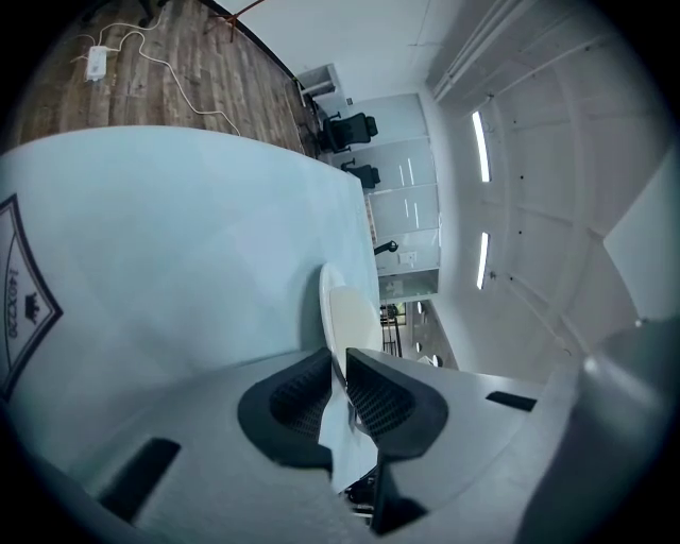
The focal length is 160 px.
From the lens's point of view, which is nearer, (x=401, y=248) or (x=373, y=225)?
(x=373, y=225)

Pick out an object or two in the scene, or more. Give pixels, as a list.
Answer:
- plate (332, 302)

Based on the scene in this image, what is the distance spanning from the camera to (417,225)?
3.523 m

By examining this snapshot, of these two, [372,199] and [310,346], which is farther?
[372,199]

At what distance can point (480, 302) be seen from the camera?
335.2cm

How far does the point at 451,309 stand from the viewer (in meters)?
3.873

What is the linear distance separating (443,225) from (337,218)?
4080 millimetres

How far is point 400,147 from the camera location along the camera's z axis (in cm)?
275.5

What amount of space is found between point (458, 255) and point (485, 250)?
132.7cm

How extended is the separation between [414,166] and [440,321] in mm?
3775

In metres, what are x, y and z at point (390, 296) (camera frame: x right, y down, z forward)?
(1.497, 0.763, 4.632)

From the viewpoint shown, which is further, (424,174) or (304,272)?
(424,174)

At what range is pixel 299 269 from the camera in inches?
4.87

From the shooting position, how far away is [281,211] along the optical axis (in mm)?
107

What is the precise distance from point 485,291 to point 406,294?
2.136m

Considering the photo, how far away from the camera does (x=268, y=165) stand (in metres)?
0.094

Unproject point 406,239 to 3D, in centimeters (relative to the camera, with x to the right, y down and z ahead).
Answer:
(161.9, -78.4, 372.5)

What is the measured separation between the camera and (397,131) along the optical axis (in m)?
2.601
